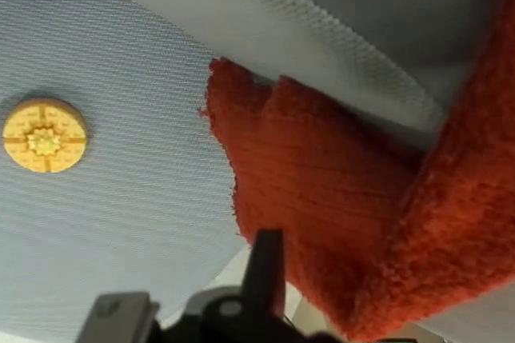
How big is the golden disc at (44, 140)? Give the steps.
Actual size ≈ 7.7 cm
Opposite edges: (44, 98), (44, 172)
Apparent size = 172 - 98 = 74 px
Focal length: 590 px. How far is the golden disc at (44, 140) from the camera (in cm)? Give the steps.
Depth = focal length · actual size / apparent size = 590 · 7.7 / 74 = 61.4 cm
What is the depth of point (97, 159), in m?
0.614
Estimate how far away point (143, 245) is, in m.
0.683
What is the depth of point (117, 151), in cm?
61.4
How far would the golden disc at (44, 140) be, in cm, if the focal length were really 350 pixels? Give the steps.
Depth = focal length · actual size / apparent size = 350 · 7.7 / 74 = 36.4 cm
